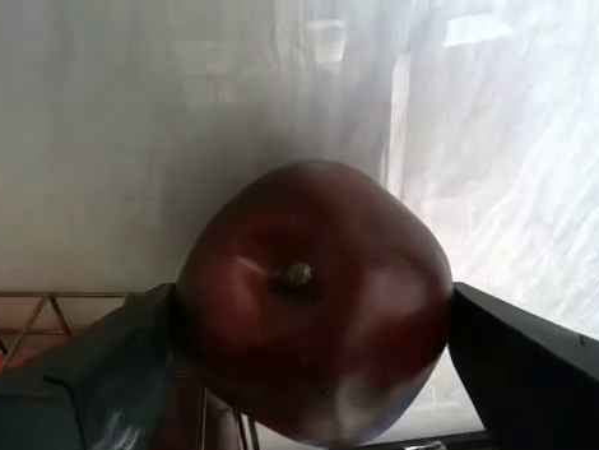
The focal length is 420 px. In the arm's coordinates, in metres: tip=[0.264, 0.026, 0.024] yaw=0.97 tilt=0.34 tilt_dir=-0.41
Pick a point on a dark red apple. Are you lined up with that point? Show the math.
Dark red apple: at (305, 242)
Where the gripper would land: (313, 305)
Error right in the image ≈ -0.004 m
Error up in the image ≈ 0.027 m
Image right, in the arm's axes = (cos(yaw), sin(yaw)) = (cos(0.97), sin(0.97)) = (0.565, 0.825)
Image up, in the arm's axes = (-sin(yaw), cos(yaw)) = (-0.825, 0.565)
Move = error right × image right + error up × image up = -0.004 × (0.565, 0.825) + 0.027 × (-0.825, 0.565) = (-0.025, 0.012) m
Target = tip + move = (0.264, 0.026) + (-0.025, 0.012) = (0.239, 0.038) m
Distance to move = √((-0.025)² + 0.012²) = 0.028 m
Lined up (within 0.02 m)? 0.028 ≥ 0.02, so no
